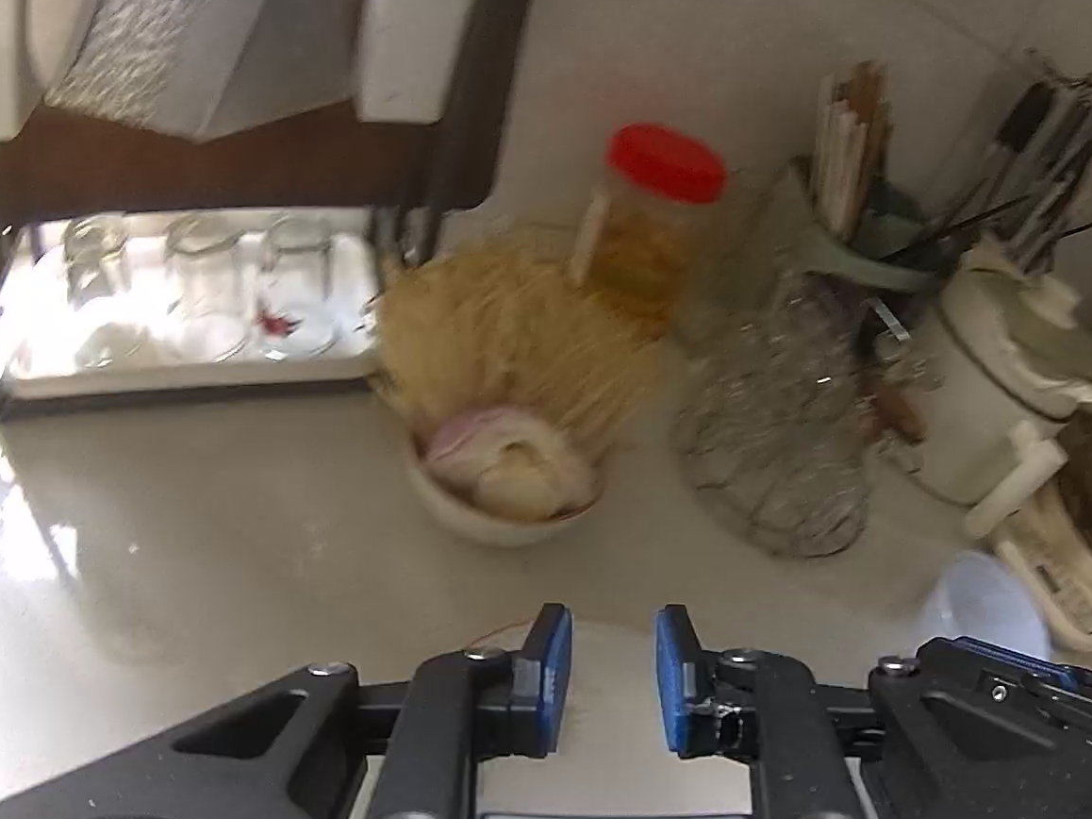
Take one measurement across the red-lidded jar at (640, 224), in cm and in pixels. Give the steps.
Real size: about 9.2 cm
Opposite edges: (589, 207), (702, 246)
Apparent size = sqrt((702 - 589)^2 + (246 - 207)^2) = 120 px
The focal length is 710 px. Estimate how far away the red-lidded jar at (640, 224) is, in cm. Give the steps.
Distance from the camera = focal length * real size / apparent size = 710 * 9.2 / 120 = 54.4 cm
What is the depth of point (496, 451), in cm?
33.6
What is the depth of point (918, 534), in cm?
56.6
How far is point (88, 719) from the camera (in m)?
0.251
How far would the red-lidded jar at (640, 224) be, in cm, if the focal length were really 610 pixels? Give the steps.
Distance from the camera = focal length * real size / apparent size = 610 * 9.2 / 120 = 46.8 cm
